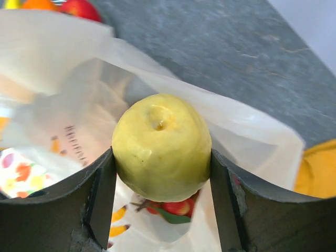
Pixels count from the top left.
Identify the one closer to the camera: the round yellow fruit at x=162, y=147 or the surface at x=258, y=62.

round yellow fruit at x=162, y=147

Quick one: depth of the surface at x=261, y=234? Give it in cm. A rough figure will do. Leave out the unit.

7

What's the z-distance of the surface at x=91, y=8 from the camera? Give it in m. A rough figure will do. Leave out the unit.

0.38

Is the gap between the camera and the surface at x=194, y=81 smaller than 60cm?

Yes.

